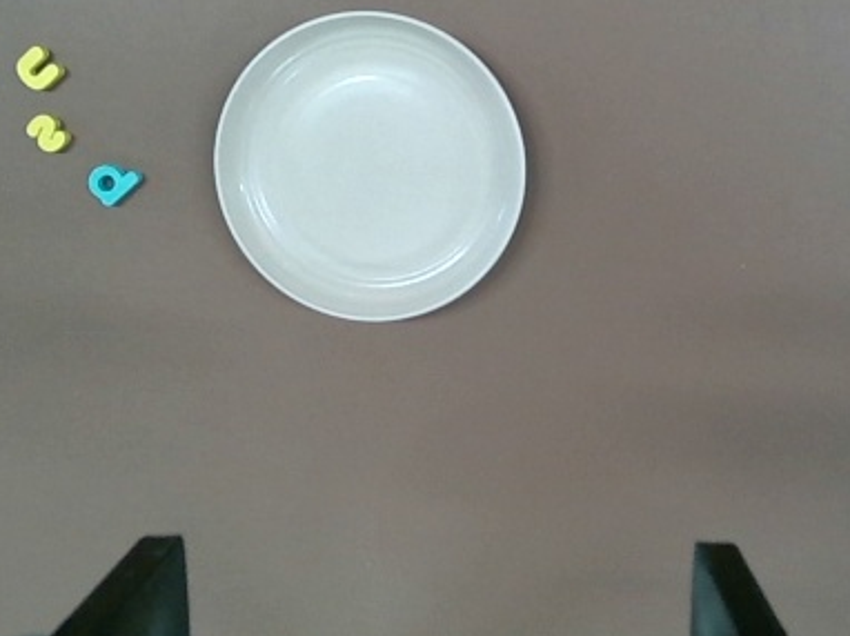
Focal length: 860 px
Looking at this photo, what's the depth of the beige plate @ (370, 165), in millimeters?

Estimated at 569 mm.

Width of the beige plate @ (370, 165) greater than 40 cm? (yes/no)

No

